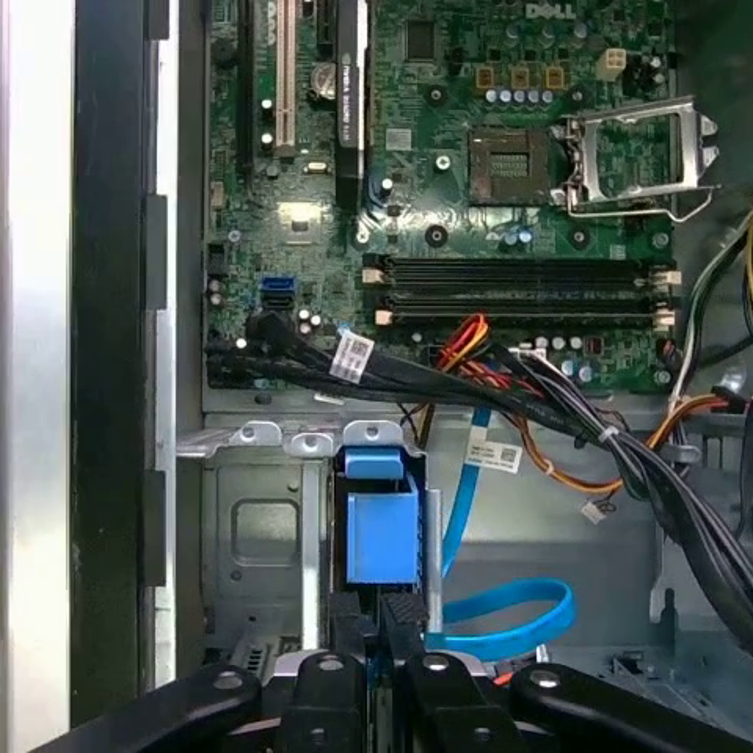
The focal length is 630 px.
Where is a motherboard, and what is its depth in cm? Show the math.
Pixel: (400, 173)
Edge pixels: (207, 196), (661, 196)
Span in pixels = 661 - 207 = 454 px
Actual span ~ 22.9 cm
Distance = focal length * actual span / span in pixels = 630 * 22.9 / 454 = 31.8 cm
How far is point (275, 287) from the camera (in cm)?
31.9
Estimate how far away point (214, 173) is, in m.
0.325
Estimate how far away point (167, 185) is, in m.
0.174
